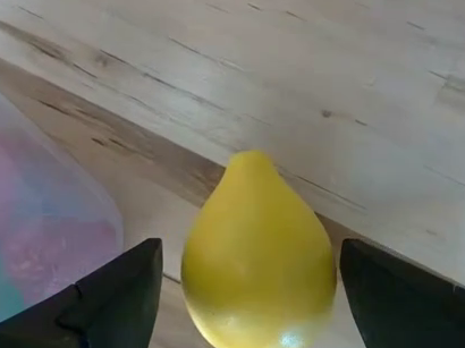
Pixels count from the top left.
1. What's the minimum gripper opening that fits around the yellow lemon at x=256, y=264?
4.5 cm
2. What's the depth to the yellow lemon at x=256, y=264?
9.1 cm
